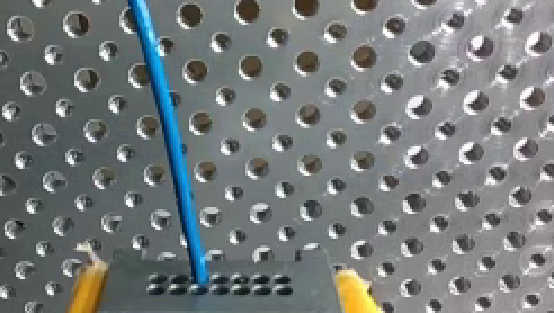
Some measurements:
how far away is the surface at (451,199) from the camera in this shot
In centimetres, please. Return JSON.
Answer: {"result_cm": 27}
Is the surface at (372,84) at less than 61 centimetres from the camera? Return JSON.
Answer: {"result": true}
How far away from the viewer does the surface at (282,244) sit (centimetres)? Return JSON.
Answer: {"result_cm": 27}
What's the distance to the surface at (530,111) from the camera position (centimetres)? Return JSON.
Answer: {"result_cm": 26}
